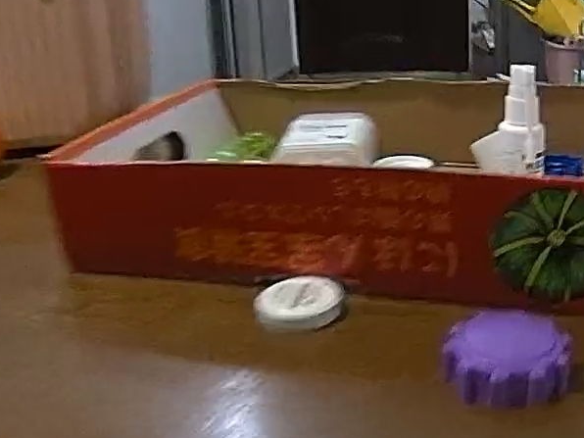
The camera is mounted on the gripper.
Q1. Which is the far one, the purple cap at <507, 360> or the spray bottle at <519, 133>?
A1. The spray bottle, I'd say.

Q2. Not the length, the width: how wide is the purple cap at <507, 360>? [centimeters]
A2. Approximately 5.2 centimeters.

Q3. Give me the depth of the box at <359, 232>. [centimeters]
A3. Its depth is about 34.3 centimeters.

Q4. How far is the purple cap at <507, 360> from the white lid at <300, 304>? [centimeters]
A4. Around 11.0 centimeters.

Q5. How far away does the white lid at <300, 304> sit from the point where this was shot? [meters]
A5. 0.341 meters or so.

